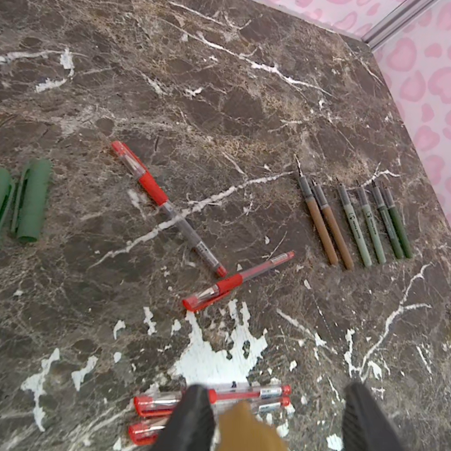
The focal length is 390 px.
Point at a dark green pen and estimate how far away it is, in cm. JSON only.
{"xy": [389, 198], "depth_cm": 65.5}
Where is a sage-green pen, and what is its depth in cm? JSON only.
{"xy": [345, 201], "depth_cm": 55.9}
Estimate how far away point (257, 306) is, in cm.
38.8
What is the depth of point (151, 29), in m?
0.44
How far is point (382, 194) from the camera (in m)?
0.66
